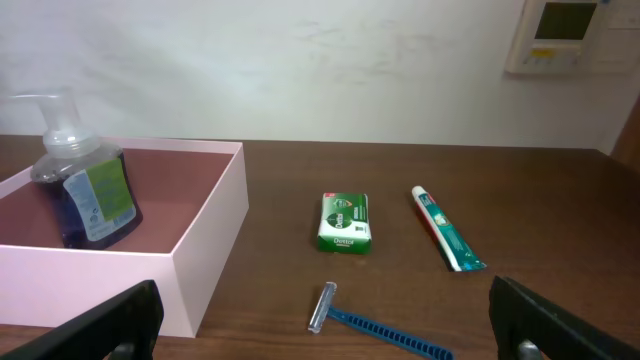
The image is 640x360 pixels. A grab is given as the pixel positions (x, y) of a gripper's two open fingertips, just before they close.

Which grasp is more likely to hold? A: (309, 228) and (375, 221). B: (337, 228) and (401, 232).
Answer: A

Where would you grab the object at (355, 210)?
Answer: [[311, 225], [375, 230]]

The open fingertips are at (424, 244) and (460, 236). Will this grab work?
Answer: Yes

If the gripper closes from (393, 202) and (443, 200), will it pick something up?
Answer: No

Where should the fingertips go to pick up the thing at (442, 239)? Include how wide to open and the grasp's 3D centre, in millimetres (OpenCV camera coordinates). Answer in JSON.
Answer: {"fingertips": [[411, 236], [469, 234]], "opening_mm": 71, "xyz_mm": [145, 66, 380]}

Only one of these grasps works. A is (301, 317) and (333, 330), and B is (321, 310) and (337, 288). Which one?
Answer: A

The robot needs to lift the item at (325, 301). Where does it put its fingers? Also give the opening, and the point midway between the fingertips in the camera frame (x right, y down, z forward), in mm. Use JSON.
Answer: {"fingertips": [[306, 306], [340, 318]], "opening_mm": 32, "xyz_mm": [5, 116, 282]}

